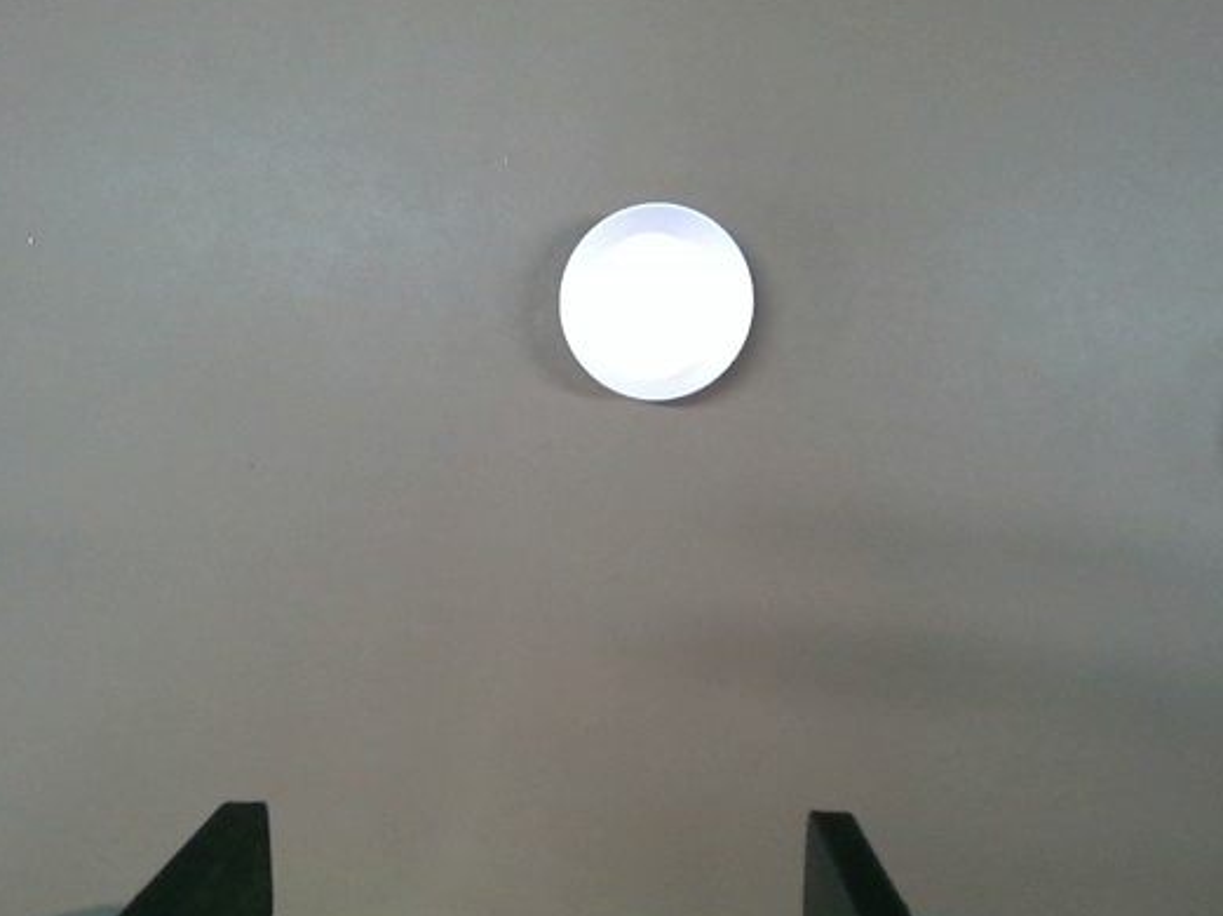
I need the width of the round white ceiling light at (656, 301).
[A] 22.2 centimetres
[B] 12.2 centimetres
B
